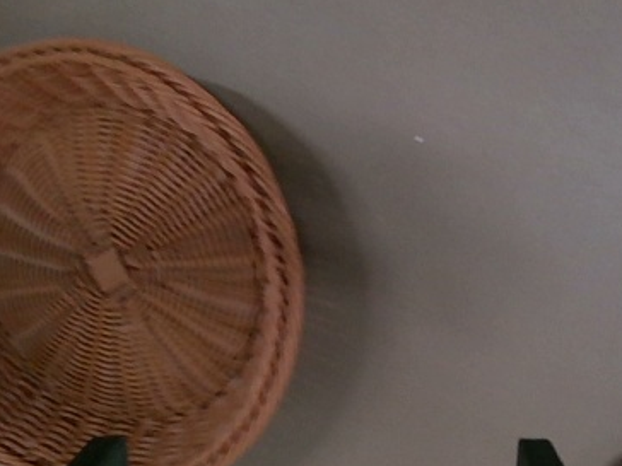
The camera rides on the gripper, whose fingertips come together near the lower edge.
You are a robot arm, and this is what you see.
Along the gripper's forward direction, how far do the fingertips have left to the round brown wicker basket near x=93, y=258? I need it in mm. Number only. 283
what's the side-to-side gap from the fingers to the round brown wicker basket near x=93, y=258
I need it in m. left by 0.177
